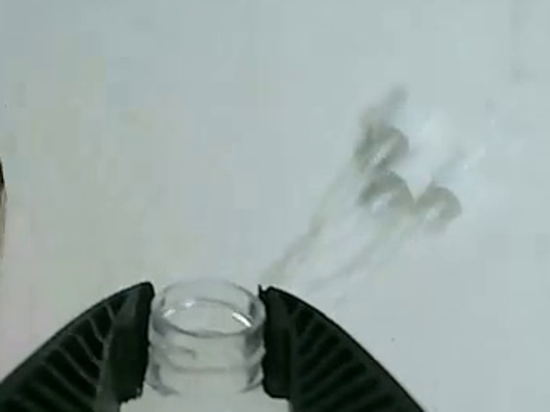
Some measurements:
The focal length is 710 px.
What distance is the spot at (x=187, y=14) from the camera at?
About 0.398 meters from the camera.

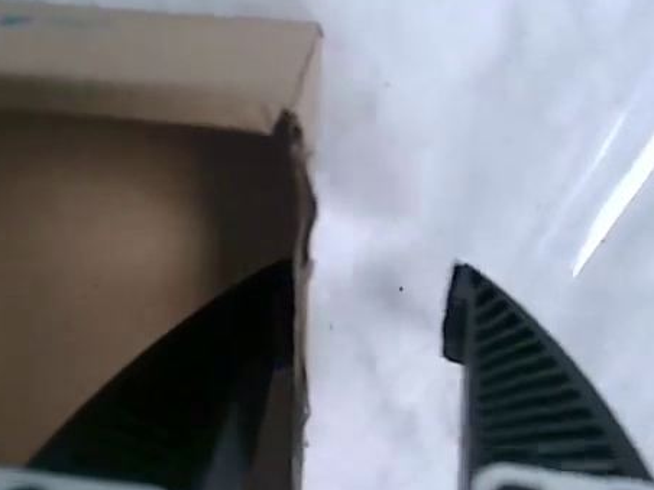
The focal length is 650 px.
What distance is the spot at (x=65, y=0) from the camera at?
About 0.123 meters from the camera.

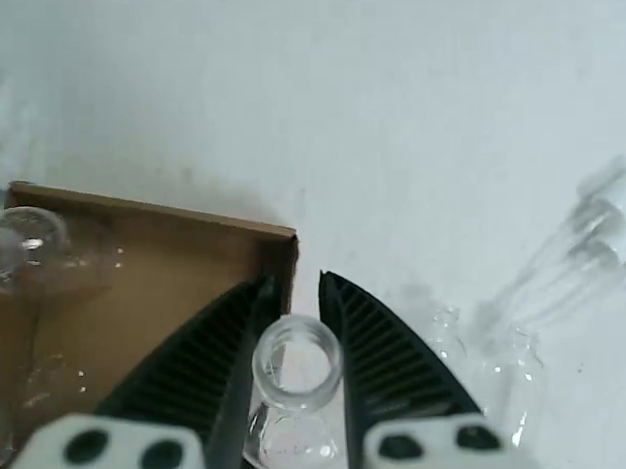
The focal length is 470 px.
What distance is the spot at (x=344, y=91) from the camera at?
About 0.311 meters from the camera.

